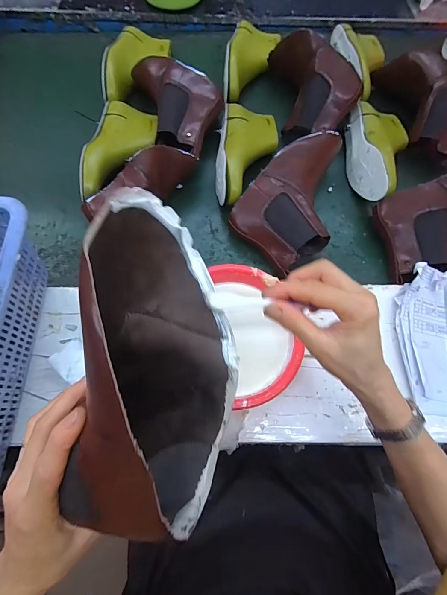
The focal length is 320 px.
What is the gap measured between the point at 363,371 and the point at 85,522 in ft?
0.81

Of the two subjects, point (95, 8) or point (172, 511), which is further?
point (95, 8)

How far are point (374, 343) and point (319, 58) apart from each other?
58.8 centimetres

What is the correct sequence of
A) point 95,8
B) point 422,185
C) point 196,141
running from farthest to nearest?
point 95,8 → point 196,141 → point 422,185

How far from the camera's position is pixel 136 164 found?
1.672 feet

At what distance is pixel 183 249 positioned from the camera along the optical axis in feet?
0.94

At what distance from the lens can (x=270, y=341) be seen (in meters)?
0.43

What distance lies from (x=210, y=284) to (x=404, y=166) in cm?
60.4

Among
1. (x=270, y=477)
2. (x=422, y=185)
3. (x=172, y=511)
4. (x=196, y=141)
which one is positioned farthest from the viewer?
(x=196, y=141)

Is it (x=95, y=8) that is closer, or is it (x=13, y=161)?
(x=13, y=161)

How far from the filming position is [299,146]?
0.56 meters

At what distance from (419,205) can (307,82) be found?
1.063 feet

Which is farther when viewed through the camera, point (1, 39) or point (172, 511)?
point (1, 39)

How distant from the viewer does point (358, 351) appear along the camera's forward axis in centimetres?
27.6

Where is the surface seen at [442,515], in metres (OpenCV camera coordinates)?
(0.209, 0.209, 0.302)

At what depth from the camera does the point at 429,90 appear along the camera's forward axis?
624 mm

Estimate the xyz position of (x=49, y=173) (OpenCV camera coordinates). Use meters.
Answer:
(-0.348, -0.247, 0.632)

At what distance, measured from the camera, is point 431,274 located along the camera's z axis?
1.715 feet

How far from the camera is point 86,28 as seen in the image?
2.662ft

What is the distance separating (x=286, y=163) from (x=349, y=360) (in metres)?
0.40

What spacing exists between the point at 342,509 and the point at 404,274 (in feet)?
1.25

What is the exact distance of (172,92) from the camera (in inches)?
24.09

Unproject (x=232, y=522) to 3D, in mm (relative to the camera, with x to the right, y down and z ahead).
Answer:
(13, 313, 439)
